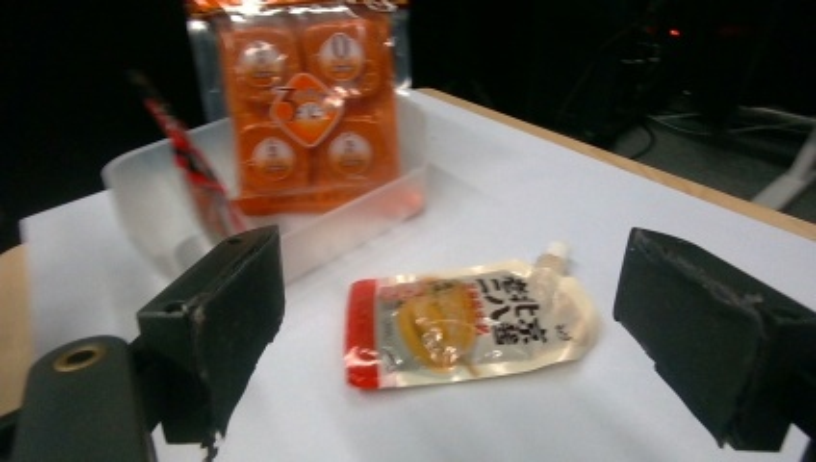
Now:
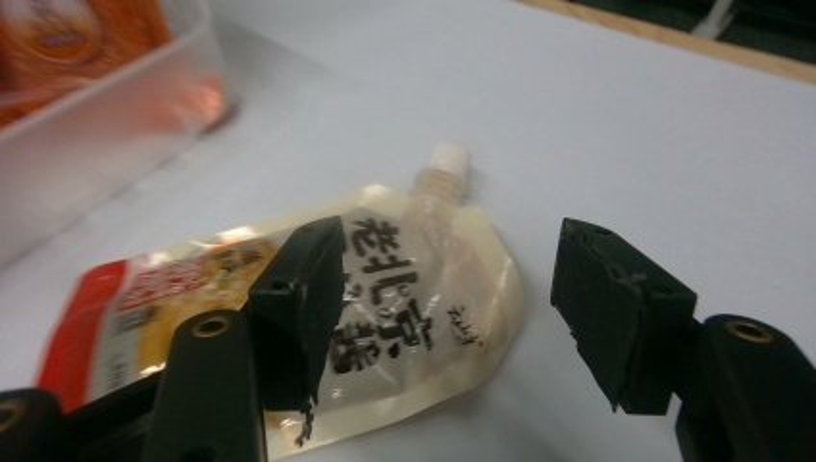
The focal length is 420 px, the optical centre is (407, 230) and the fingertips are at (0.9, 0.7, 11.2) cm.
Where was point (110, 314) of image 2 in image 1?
[378, 302]
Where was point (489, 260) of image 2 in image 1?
[580, 305]
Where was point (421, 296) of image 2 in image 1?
[540, 317]
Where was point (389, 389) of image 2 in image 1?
[523, 357]
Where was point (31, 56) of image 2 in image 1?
[333, 170]
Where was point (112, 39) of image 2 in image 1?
[375, 165]
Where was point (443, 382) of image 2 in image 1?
[552, 357]
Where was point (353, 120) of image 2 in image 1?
[496, 223]
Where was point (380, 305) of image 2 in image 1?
[519, 317]
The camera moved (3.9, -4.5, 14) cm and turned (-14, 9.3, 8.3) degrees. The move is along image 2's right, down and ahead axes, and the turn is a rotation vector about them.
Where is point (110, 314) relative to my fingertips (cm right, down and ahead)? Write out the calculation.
Same point in image 1: (378, 302)
Lens distortion: small
Without the rotation = (378, 302) rotated by (14, -9.3, -8.3) degrees = (312, 208)
Parallax in x = 312 - 110 = 202 px
Pixels from centre = 312 - 407 = -95 px
Depth = (focal length × move right - pixels from centre × move ahead) / parallax = (420 × 3.9 - (-95) × 14) / 202 = (1638 - (-1330)) / 202 = 2968 / 202 = 14.7 cm
Right of the camera = (x - centre x) × depth / focal length = (110 - 407) × 14.7 / 420 = -10.4 cm
Down from the camera = (y - centre y) × depth / focal length = (314 - 230) × 14.7 / 420 = 2.9 cm
Offset = (right, down, depth) - fingertips = (-10.4, 2.9, 14.7) - (0.9, 0.7, 11.2) = (-11.3, 2.2, 3.5) cm
Between the fingers? no
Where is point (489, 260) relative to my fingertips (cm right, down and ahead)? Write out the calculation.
Same point in image 1: (580, 305)
Lens distortion: small
Without the rotation = (580, 305) rotated by (14, -9.3, -8.3) degrees = (505, 181)
Parallax in y = 181 - 260 = -79 px
Pixels from centre = 181 - 230 = -49 px
Depth = (focal length × move down - pixels from centre × move ahead) / parallax = (420 × (-4.5) - (-49) × 14) / (-79) = (-1890 - (-686)) / (-79) = -1204 / (-79) = 15.2 cm
Right of the camera = (x - centre x) × depth / focal length = (489 - 407) × 15.2 / 420 = 3.0 cm
Down from the camera = (y - centre y) × depth / focal length = (260 - 230) × 15.2 / 420 = 1.1 cm
Offset = (right, down, depth) - fingertips = (3.0, 1.1, 15.2) - (0.9, 0.7, 11.2) = (2.1, 0.4, 4.0) cm
Between the fingers? no
